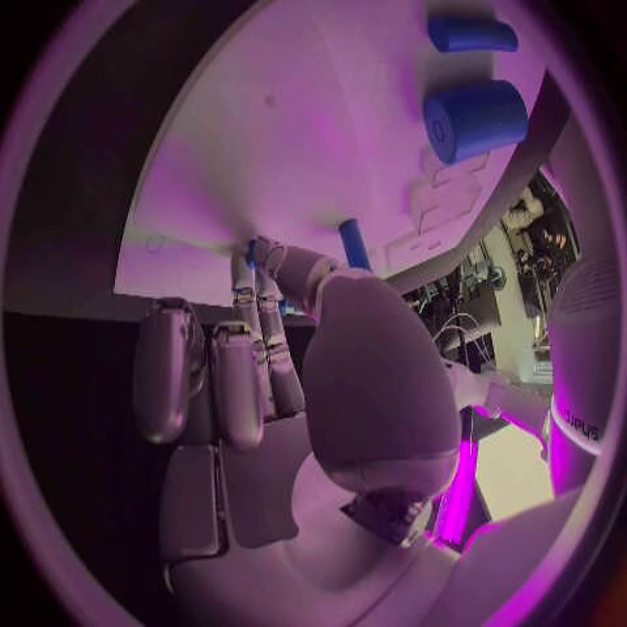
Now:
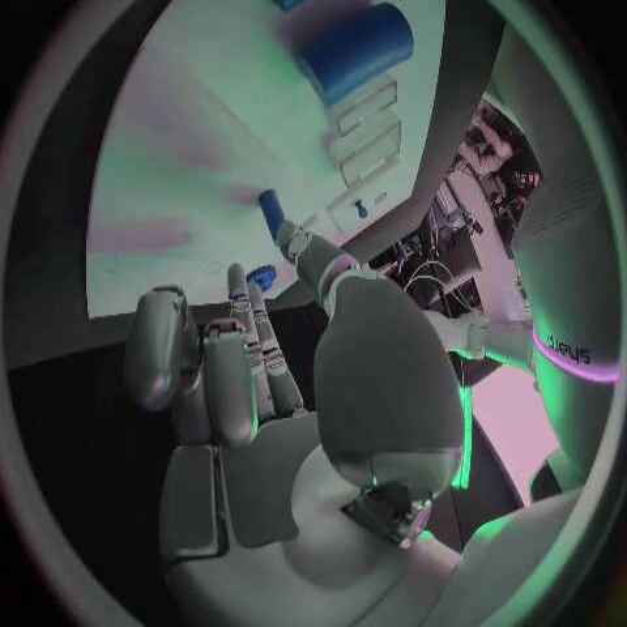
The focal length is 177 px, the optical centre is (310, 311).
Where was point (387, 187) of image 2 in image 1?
[443, 237]
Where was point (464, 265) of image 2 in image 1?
[485, 318]
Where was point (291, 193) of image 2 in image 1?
[366, 225]
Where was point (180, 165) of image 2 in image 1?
[278, 158]
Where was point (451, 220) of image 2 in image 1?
[478, 270]
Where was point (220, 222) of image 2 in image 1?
[293, 234]
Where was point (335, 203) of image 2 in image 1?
[396, 242]
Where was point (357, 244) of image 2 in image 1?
[397, 281]
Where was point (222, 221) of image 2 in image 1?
[296, 234]
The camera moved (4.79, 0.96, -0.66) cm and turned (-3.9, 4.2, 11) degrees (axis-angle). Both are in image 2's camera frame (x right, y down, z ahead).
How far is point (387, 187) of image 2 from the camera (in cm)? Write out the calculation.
Same point in image 1: (443, 237)
Lens distortion: too large to triangulate
Depth ≈ 23.2 cm
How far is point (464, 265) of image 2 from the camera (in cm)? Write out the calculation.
Same point in image 1: (485, 318)
Lens distortion: too large to triangulate
Depth ≈ 112.1 cm
